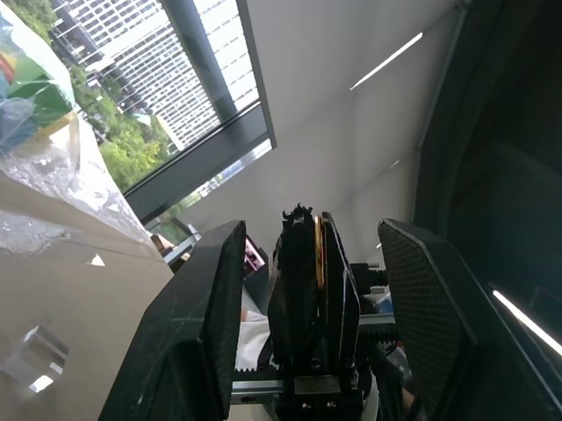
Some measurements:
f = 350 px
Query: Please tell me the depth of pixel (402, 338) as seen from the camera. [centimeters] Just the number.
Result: 8.9
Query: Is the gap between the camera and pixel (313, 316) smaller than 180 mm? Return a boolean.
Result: true
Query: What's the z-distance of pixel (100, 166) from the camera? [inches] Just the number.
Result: 27.3
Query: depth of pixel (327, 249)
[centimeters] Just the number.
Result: 11.1
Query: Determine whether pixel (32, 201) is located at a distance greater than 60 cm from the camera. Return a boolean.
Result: false
